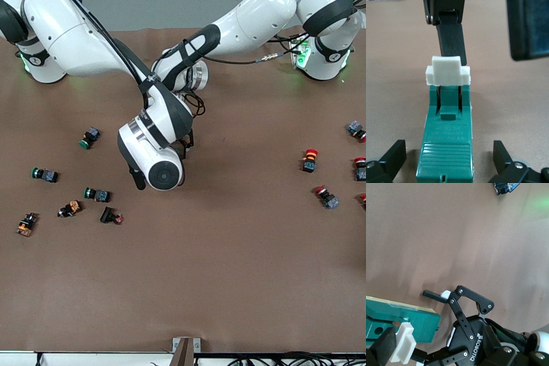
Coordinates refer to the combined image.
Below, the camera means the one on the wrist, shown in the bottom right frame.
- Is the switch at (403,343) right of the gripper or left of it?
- Left.
